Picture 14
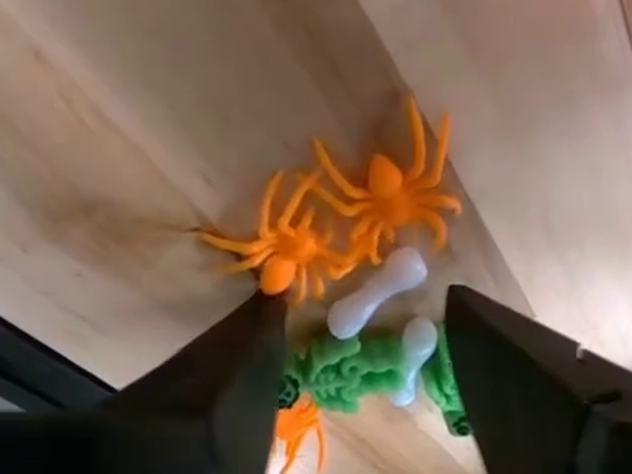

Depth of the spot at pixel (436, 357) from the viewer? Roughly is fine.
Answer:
0.12 meters
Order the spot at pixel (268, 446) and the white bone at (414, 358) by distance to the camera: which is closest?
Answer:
The spot at pixel (268, 446)
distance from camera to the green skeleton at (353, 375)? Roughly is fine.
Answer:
0.11 meters
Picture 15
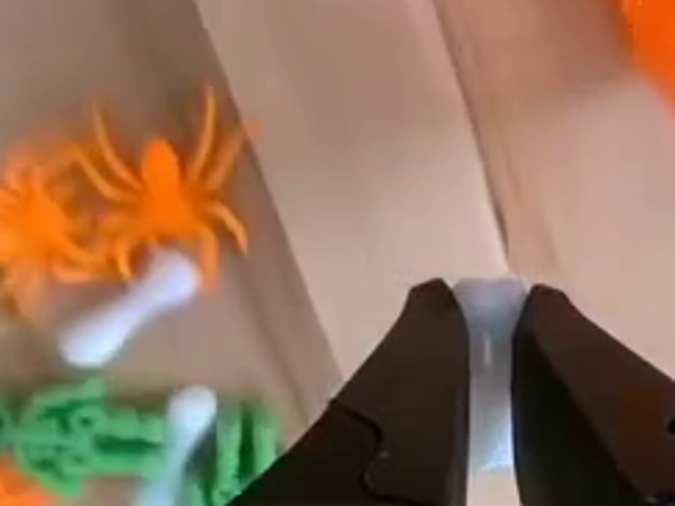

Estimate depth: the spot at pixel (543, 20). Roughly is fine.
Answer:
0.15 meters
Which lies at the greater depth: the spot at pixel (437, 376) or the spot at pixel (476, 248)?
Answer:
The spot at pixel (476, 248)
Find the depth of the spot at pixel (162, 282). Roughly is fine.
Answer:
0.15 meters
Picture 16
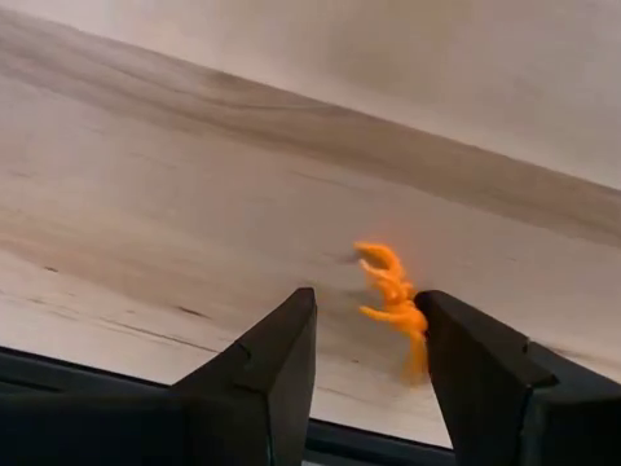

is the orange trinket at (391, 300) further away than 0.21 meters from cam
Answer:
No
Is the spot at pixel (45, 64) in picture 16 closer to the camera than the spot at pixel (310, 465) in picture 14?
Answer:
Yes
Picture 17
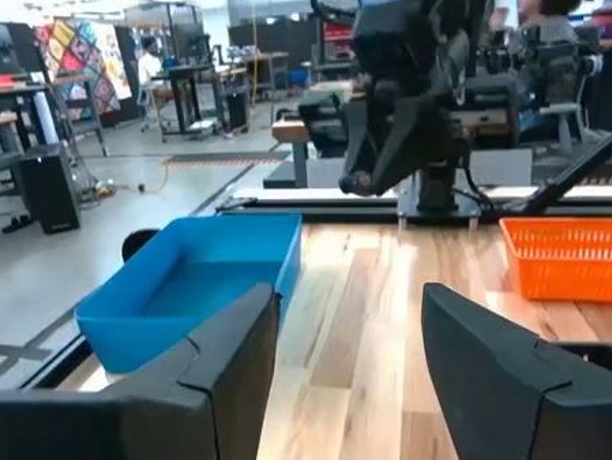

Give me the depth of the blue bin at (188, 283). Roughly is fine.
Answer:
0.58 meters
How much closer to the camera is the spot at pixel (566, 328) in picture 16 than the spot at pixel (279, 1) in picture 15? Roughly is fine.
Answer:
0.05 meters
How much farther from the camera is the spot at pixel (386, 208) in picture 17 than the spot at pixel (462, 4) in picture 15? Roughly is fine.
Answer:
0.61 meters
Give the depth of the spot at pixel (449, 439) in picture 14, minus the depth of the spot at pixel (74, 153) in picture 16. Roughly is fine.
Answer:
0.06 meters
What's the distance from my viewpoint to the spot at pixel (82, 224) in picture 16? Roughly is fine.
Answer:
0.09 meters
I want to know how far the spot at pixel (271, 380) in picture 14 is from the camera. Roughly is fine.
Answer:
0.09 meters
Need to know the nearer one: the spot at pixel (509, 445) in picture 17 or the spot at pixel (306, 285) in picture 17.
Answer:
The spot at pixel (509, 445) in picture 17
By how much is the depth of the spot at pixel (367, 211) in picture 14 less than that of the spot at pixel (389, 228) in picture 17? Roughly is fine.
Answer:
0.60 meters
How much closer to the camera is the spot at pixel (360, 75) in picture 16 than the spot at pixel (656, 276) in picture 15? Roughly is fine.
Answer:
0.09 meters
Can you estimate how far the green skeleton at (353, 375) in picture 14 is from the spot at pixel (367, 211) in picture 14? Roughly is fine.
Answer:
0.04 meters
